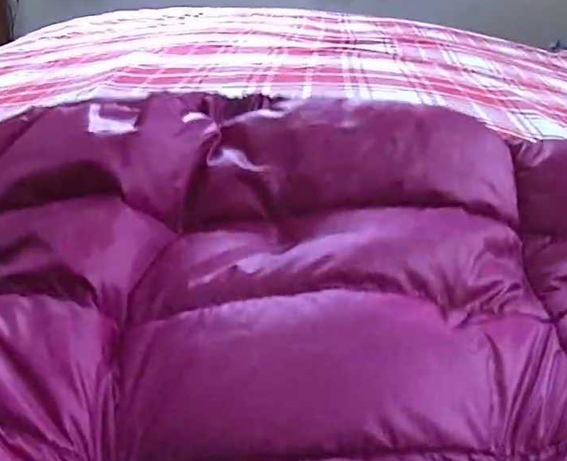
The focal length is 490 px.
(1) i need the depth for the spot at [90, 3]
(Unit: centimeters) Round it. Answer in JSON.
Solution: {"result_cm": 203}
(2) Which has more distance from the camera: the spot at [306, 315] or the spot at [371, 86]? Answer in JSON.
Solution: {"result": "spot at [371, 86]"}
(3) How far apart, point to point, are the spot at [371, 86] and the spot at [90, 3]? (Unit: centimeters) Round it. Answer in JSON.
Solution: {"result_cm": 209}
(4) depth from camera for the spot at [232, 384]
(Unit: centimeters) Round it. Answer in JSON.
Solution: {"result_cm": 11}
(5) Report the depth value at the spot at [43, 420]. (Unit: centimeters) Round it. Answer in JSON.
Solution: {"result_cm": 10}
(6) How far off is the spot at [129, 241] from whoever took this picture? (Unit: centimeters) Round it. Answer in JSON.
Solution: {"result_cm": 15}
